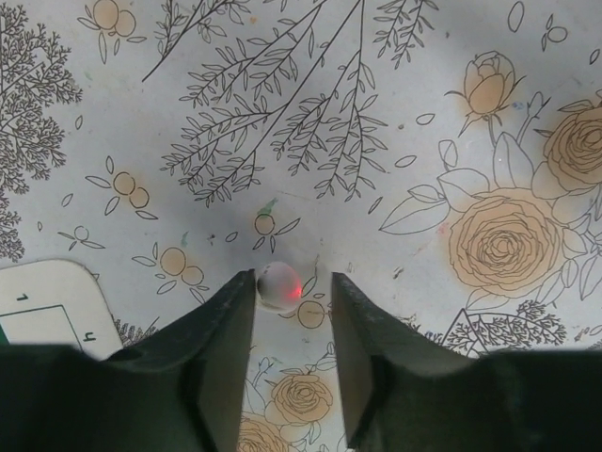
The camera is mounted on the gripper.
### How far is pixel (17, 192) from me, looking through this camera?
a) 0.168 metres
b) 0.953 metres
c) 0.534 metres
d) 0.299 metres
a

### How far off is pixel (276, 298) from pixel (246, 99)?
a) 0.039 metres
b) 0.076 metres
b

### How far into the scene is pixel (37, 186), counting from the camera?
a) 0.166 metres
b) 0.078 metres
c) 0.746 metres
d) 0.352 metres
a

